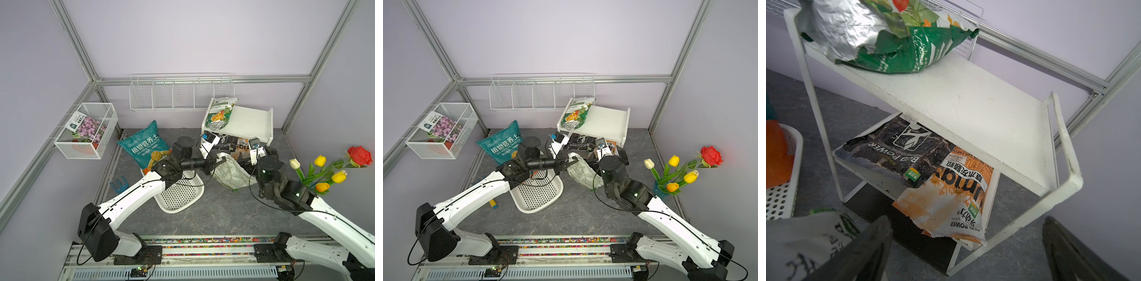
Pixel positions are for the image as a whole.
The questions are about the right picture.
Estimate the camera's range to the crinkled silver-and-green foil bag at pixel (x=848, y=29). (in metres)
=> The crinkled silver-and-green foil bag at pixel (x=848, y=29) sits about 0.134 metres away.
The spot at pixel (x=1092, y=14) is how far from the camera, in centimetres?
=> 35.6 centimetres, roughly.
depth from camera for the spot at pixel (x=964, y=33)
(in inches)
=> I'd say 9.0 inches.
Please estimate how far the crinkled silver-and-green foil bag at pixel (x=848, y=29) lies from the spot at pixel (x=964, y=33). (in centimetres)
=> Close to 15.4 centimetres.
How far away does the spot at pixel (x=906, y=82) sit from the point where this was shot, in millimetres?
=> The spot at pixel (x=906, y=82) sits about 177 millimetres away.
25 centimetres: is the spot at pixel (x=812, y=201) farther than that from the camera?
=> Yes.
